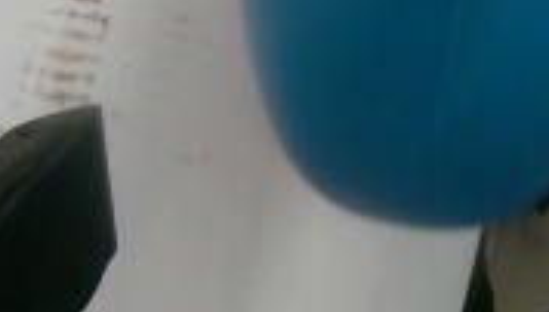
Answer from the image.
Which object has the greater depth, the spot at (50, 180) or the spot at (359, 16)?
spot at (50, 180)

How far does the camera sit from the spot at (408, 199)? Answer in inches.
3.6

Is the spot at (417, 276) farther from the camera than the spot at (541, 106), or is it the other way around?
spot at (417, 276)

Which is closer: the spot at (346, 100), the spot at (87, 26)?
spot at (346, 100)

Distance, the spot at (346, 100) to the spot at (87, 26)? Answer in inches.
12.9

